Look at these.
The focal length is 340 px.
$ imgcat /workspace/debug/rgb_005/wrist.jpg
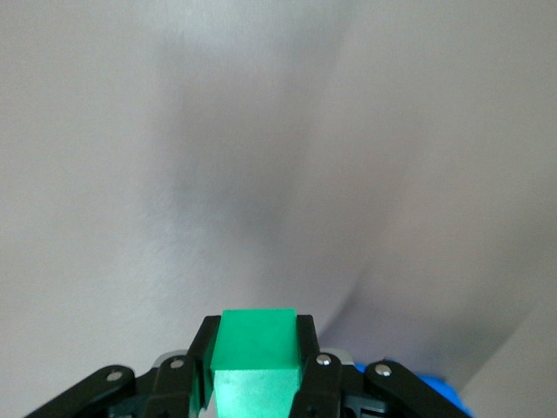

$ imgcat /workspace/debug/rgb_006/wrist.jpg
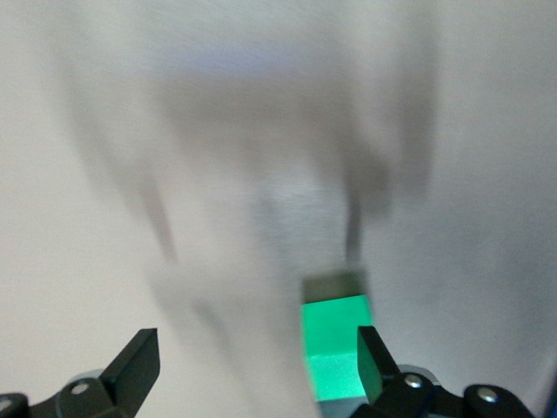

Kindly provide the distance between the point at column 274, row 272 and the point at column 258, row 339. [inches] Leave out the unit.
1.9

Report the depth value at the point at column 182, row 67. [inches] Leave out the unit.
5.1

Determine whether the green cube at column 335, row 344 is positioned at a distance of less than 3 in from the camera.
Nope

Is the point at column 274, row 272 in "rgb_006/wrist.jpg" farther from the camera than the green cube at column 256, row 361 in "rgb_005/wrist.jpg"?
Yep

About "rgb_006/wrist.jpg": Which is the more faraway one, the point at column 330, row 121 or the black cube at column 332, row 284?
black cube at column 332, row 284

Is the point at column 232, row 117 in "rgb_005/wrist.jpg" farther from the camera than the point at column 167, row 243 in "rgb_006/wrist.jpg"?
Yep

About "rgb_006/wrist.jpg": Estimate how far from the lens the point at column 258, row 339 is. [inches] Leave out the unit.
7.7

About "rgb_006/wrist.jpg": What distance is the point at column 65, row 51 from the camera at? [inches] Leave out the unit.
5.0

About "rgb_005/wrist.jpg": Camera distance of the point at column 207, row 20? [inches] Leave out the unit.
9.7

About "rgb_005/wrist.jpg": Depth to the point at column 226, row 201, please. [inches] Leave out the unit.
12.4

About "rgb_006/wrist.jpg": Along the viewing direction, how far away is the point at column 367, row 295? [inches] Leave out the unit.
7.0

